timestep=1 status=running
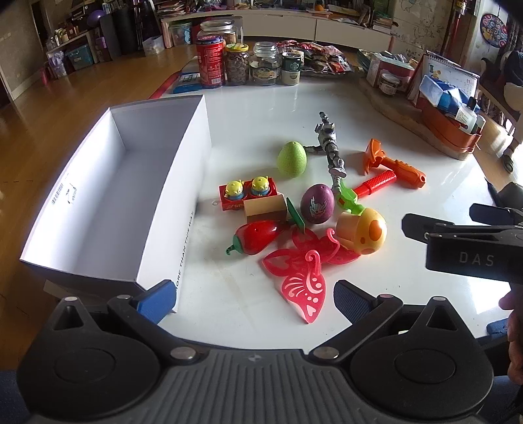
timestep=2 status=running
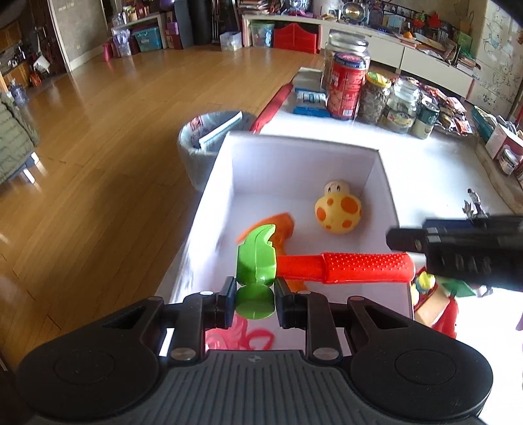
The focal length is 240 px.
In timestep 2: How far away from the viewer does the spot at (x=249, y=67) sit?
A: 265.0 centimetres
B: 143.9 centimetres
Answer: B
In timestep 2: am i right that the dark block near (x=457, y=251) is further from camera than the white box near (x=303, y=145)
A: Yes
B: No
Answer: B
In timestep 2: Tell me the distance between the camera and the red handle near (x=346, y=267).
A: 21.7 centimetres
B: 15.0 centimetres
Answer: B
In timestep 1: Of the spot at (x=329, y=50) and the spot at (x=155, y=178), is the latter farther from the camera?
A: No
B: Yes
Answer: A
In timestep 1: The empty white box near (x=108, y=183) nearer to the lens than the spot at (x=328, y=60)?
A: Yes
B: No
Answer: A
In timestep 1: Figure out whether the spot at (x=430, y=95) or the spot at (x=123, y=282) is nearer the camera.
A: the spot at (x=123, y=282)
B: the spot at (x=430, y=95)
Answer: A
